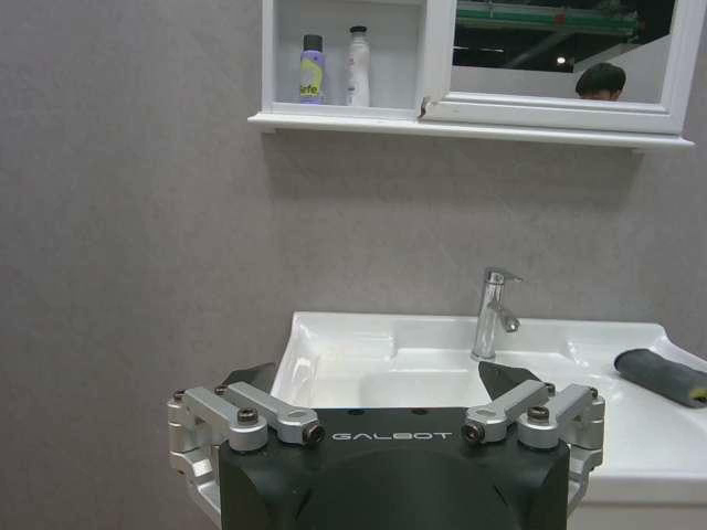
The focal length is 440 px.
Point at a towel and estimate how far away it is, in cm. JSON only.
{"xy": [661, 374], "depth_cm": 76.5}
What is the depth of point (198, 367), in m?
0.949
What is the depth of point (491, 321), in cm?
86.4
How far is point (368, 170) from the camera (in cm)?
88.0
